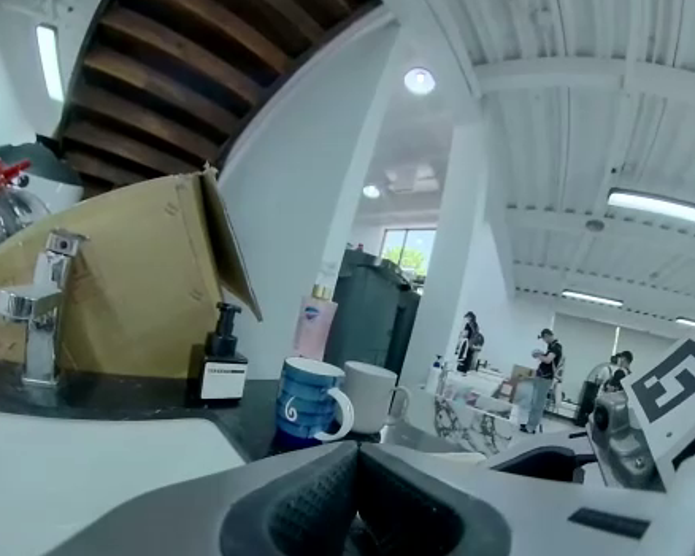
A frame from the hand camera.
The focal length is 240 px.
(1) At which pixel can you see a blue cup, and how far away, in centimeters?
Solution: column 311, row 401, 22.8 centimeters
